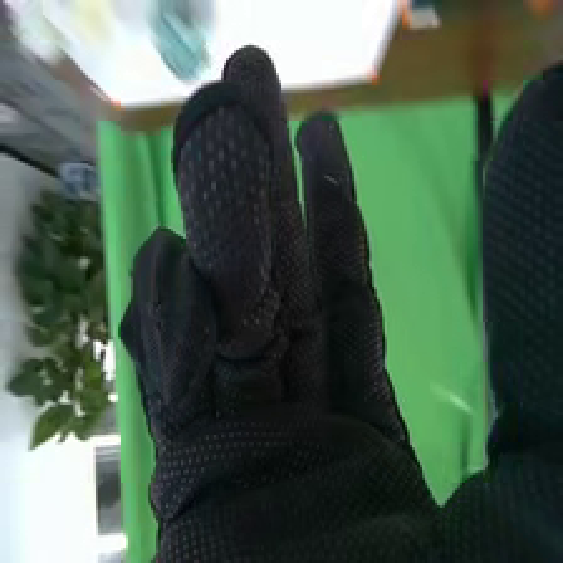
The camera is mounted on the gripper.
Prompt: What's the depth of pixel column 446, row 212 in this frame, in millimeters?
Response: 1148 millimeters.

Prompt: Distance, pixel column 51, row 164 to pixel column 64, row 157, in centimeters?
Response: 19.8 centimeters.

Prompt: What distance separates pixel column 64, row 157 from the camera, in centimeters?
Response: 236.1 centimeters.

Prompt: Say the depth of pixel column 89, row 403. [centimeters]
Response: 248.4 centimeters.

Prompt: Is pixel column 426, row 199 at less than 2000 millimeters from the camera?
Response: Yes.

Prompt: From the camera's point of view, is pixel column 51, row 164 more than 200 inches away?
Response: No.

